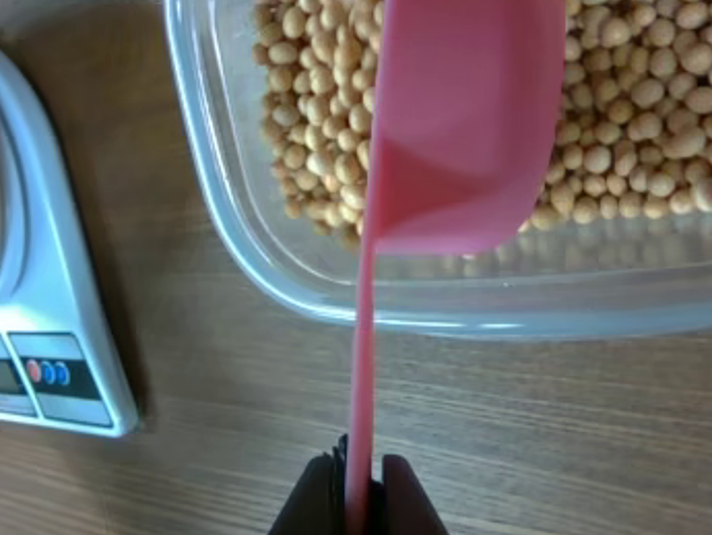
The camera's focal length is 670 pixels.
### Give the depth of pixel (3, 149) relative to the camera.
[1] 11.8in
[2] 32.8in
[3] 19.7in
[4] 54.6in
[1]

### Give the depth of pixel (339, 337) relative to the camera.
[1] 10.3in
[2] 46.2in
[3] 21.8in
[1]

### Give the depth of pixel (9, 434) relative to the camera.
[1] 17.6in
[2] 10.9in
[1]

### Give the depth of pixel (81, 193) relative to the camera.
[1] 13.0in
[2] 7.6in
[1]

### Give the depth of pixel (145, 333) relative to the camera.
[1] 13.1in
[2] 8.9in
[1]

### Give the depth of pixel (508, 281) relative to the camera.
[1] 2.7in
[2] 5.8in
[2]

